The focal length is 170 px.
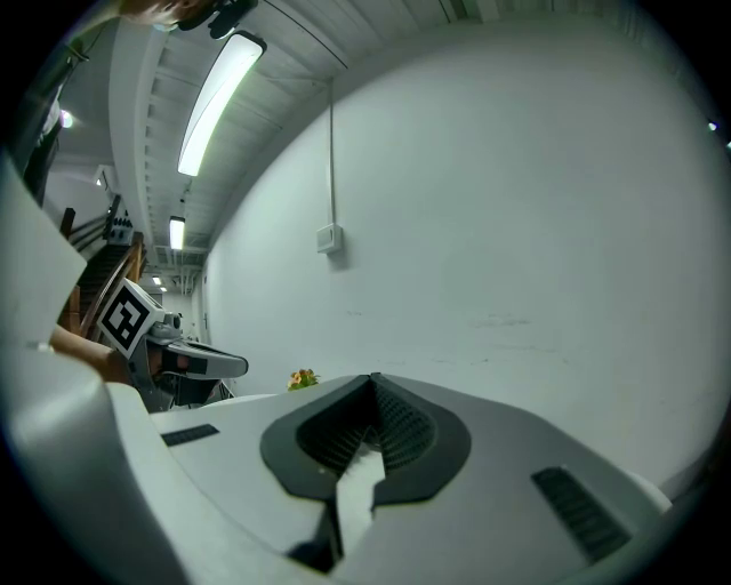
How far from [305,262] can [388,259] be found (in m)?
0.377

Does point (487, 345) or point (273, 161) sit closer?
point (487, 345)

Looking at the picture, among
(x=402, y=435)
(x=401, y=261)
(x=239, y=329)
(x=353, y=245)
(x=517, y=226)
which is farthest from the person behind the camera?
(x=239, y=329)

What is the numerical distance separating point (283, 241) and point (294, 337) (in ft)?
1.519

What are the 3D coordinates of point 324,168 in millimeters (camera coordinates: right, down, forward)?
(-181, -517, 636)

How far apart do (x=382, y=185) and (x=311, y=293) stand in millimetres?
457

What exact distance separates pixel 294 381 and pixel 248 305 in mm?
859

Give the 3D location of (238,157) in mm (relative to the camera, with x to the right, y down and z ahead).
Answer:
(-1228, -1265, 1167)

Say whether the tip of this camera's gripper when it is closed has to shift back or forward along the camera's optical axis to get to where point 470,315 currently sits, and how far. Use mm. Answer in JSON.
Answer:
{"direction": "forward", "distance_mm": 249}

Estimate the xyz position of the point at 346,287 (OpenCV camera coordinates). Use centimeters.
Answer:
(-6.7, -0.9, 55.3)

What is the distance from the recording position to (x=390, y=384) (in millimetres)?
94

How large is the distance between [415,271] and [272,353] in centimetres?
87.1

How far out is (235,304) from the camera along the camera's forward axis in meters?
1.248

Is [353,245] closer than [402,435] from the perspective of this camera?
No

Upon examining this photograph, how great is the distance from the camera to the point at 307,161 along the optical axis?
0.713 metres

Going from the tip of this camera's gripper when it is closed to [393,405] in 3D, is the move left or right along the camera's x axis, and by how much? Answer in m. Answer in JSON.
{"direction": "right", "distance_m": 0.021}

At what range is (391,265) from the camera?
1.533 feet

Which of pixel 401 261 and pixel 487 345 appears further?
pixel 401 261

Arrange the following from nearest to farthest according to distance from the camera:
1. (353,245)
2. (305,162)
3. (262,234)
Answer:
1. (353,245)
2. (305,162)
3. (262,234)

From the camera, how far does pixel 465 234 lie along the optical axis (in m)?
0.360

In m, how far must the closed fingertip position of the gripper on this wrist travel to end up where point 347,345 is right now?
0.463

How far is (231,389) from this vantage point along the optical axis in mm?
1562

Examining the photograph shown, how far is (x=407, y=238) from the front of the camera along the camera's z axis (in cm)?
44.2

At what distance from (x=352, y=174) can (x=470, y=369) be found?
69.8 centimetres

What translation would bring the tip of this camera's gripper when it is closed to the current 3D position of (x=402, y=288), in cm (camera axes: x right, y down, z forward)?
(9.9, -5.7, 34.1)

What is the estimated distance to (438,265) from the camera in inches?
15.64

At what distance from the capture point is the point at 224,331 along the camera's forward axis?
5.081 ft
